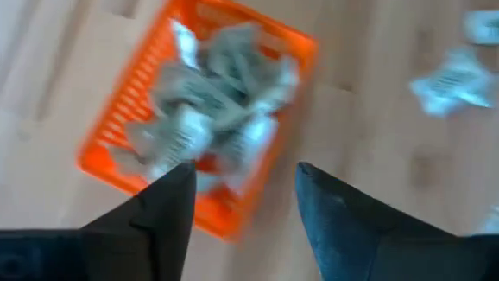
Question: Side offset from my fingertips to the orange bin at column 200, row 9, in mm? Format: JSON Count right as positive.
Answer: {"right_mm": -29}

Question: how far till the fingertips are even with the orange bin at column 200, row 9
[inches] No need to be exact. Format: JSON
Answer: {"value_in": 5}

